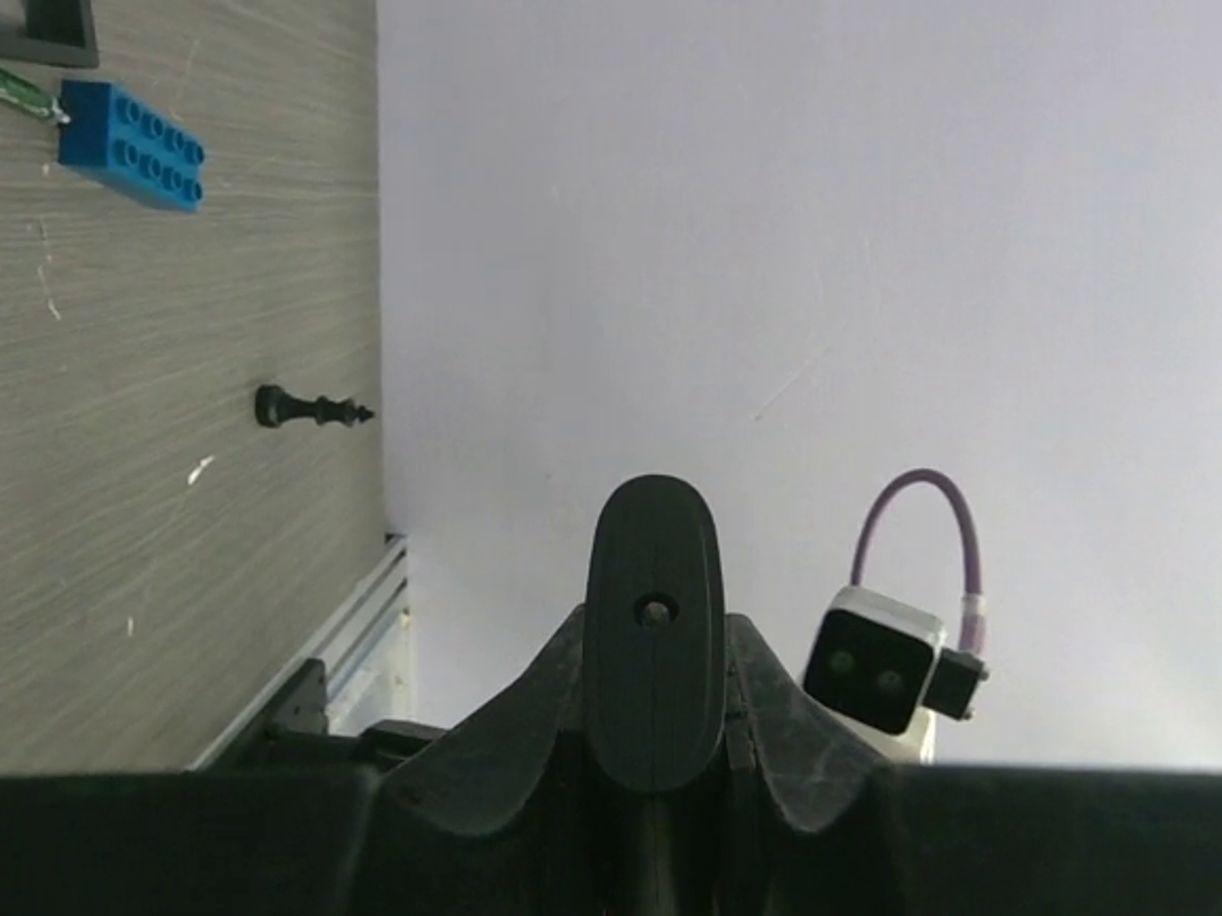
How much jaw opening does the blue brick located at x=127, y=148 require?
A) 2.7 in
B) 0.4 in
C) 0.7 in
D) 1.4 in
D)
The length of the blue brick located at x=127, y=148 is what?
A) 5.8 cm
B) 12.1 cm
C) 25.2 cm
A)
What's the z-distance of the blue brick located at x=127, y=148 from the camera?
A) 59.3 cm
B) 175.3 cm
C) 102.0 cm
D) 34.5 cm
D)
